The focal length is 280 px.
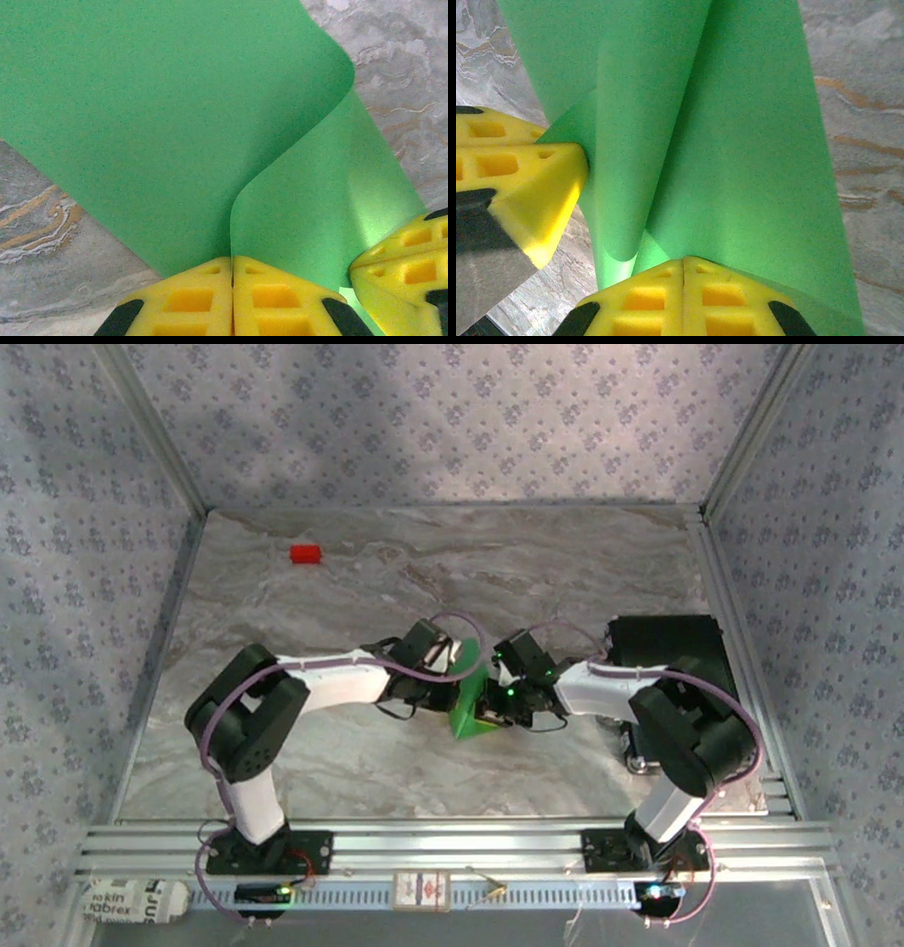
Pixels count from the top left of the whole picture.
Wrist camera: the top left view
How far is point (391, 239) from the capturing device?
11.3 cm

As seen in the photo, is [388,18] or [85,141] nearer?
[85,141]

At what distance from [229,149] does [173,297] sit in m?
0.046

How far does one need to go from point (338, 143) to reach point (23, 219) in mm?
104

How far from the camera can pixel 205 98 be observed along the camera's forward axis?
0.280ft

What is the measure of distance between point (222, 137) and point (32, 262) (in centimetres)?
6.4

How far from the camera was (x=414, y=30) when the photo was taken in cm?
11.6

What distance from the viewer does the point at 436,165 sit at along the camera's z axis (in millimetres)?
128

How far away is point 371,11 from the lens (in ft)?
0.354

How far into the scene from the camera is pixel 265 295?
0.232 feet

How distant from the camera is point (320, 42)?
0.098 m

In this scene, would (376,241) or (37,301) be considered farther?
(376,241)

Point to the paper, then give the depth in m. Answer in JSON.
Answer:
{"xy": [175, 119], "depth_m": 0.083}

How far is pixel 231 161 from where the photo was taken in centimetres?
8.9

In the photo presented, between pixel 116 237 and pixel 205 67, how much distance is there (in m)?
0.059

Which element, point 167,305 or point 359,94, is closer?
point 167,305

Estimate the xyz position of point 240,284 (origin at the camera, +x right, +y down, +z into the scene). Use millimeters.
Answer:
(3, 29, 70)

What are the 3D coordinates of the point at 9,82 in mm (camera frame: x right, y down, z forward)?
(-54, -22, 68)
